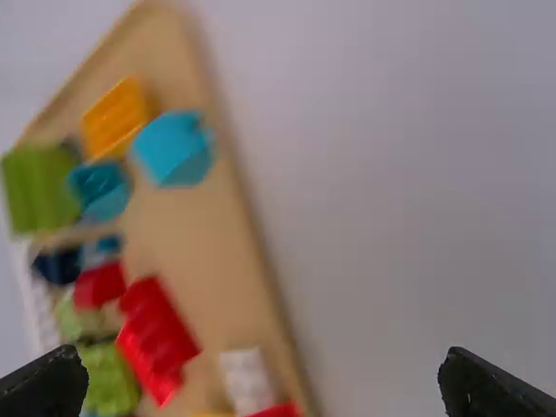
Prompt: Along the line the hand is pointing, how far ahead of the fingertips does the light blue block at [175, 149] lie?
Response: Approximately 5.0 inches.

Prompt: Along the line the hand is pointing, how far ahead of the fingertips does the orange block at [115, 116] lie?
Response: Approximately 6.4 inches.

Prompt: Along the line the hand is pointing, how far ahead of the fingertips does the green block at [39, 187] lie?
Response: Approximately 6.8 inches.

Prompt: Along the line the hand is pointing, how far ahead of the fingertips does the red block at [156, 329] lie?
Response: Approximately 4.8 inches.

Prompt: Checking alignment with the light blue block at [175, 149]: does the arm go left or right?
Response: That's left.

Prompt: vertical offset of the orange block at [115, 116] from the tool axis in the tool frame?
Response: Move 1.4 inches up.

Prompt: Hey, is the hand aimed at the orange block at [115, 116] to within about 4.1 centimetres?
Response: No.

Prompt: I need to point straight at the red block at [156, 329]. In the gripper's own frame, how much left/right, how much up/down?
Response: Go 2.7 inches left and 3.7 inches down.

